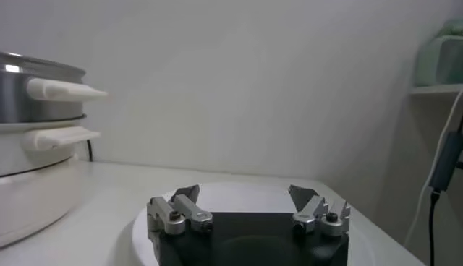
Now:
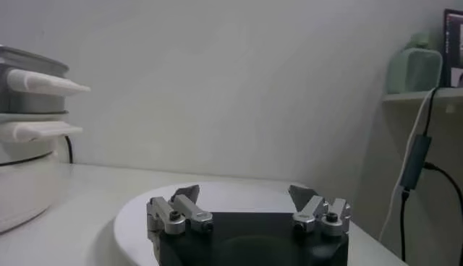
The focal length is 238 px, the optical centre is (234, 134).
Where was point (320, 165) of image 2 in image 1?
[341, 163]
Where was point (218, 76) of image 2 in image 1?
[234, 74]
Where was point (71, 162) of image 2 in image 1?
[91, 161]
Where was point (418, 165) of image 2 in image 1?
[450, 164]
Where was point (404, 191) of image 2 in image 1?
[434, 192]
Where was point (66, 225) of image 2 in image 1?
[87, 229]
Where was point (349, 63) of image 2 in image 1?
[372, 55]
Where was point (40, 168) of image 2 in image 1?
[61, 173]
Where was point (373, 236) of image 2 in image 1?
[398, 236]
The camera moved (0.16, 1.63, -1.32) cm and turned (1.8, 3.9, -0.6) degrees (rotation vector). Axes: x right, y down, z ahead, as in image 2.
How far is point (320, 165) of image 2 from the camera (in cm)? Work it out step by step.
In image 1: (341, 163)
Lens distortion: small
With the camera's turn undone = (341, 163) rotated by (-1.8, -3.9, 0.6) degrees = (322, 171)
Parallax in y = 171 − 165 = 6 px, too small to triangulate
Depth by eye ≈ 75.7 cm
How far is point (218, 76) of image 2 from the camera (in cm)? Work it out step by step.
In image 1: (234, 74)
Lens distortion: small
With the camera's turn undone = (234, 74) rotated by (-1.8, -3.9, 0.6) degrees = (218, 82)
Parallax in y = 82 − 76 = 6 px, too small to triangulate
Depth by eye ≈ 66.8 cm
